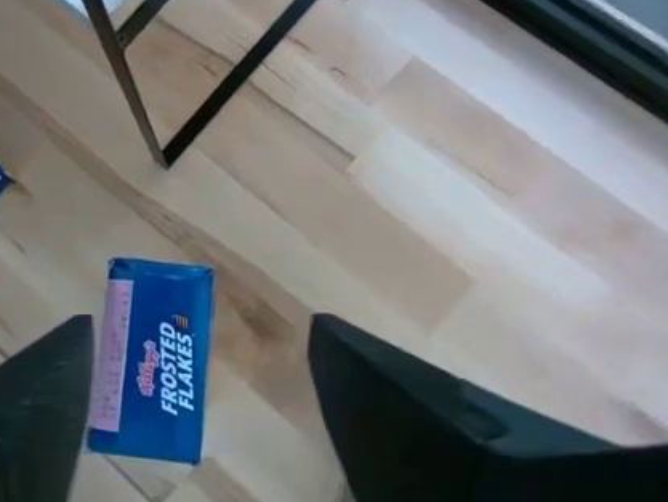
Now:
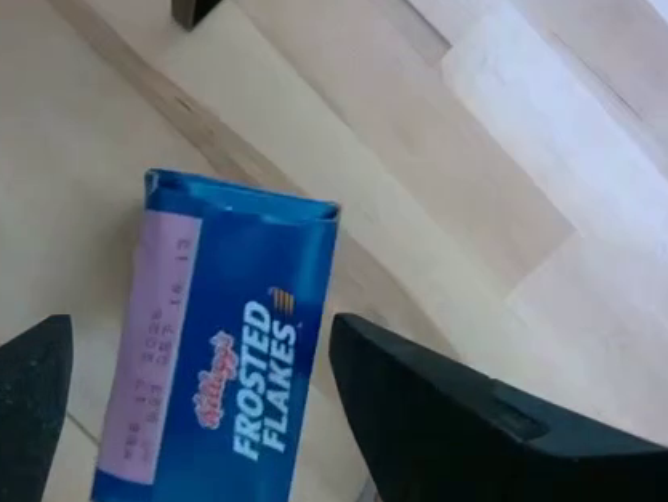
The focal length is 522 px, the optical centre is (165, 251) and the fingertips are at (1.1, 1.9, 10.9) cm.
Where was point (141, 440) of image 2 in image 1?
[110, 405]
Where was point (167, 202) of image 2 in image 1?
[117, 274]
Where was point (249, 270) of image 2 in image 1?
[162, 305]
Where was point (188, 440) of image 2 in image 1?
[136, 403]
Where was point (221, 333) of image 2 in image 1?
[148, 341]
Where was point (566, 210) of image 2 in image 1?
[464, 265]
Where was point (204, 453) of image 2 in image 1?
[146, 411]
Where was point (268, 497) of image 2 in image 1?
[187, 441]
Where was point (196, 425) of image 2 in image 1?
[139, 394]
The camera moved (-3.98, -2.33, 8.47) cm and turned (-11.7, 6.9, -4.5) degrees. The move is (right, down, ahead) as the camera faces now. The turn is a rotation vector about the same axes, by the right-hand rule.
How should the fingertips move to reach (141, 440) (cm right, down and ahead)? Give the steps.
Same point in image 1: (110, 405)
Lens distortion: small
With the camera's turn undone = (110, 405) rotated by (11.7, -6.9, 4.5) degrees = (41, 289)
Parallax in y = 289 - 440 = -151 px
Pixels from centre = 289 - 251 = 38 px
Depth = (focal length * move down - pixels from centre * move ahead) / parallax = (522 * (-2.33) - 38 * 8.47) / (-151) = (-1216.26 - 321.86) / (-151) = -1538.12 / (-151) = 10.2 cm
Right of the camera = (x - centre x) * depth / focal length = (141 - 165) * 10.2 / 522 = -0.5 cm
Down from the camera = (y - centre y) * depth / focal length = (440 - 251) * 10.2 / 522 = 3.7 cm
From the fingertips = (right, down, depth) - fingertips = (-0.5, 3.7, 10.2) - (1.1, 1.9, 10.9) = (-1.6, 1.8, -0.7) cm
Between the fingers? maybe
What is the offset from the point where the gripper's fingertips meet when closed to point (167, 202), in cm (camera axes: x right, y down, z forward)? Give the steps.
Same point in image 1: (117, 274)
Lens distortion: small
With the camera's turn undone = (117, 274) rotated by (11.7, -6.9, 4.5) degrees = (54, 160)
Parallax in x = 54 - 167 = -113 px
Pixels from centre = 54 - 165 = -111 px
Depth = (focal length * move right - pixels from centre * move ahead) / parallax = (522 * (-3.98) - (-111) * 8.47) / (-113) = (-2077.56 - (-940.17)) / (-113) = -1137.39 / (-113) = 10.1 cm
Right of the camera = (x - centre x) * depth / focal length = (167 - 165) * 10.1 / 522 = 0.0 cm
Down from the camera = (y - centre y) * depth / focal length = (202 - 251) * 10.1 / 522 = -0.9 cm
From the fingertips = (right, down, depth) - fingertips = (0.0, -0.9, 10.1) - (1.1, 1.9, 10.9) = (-1.1, -2.8, -0.8) cm
Between the fingers? no
